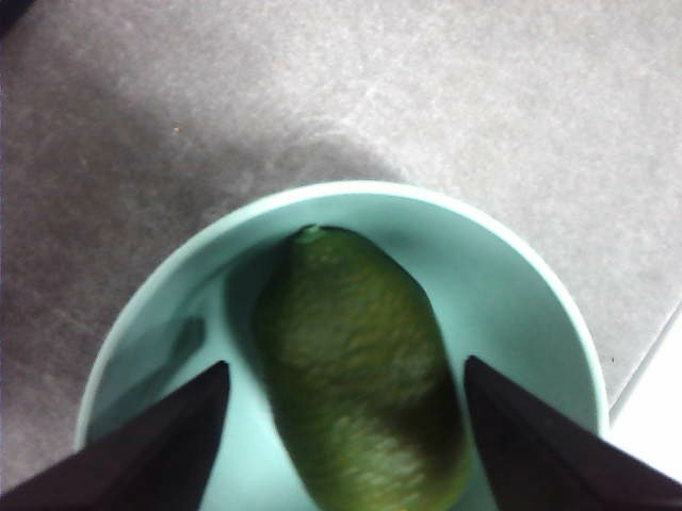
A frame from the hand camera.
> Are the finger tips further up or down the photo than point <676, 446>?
Up.
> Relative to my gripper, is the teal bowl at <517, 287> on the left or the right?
right
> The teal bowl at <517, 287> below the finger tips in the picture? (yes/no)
No.
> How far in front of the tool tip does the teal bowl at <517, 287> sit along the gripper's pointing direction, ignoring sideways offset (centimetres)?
1.1
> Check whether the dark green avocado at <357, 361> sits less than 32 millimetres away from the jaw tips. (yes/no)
Yes.
